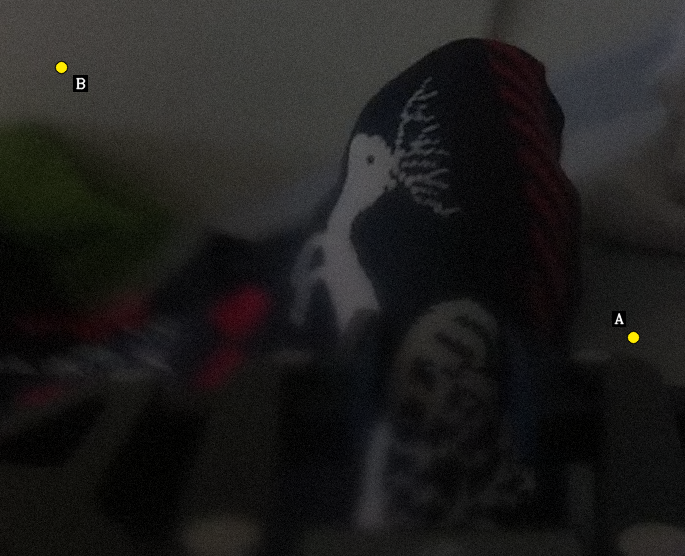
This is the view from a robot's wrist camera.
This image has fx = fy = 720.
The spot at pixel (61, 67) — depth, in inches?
14.1 inches.

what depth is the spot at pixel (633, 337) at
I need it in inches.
8.0 inches.

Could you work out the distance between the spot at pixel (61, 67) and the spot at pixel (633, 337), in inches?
12.2 inches.

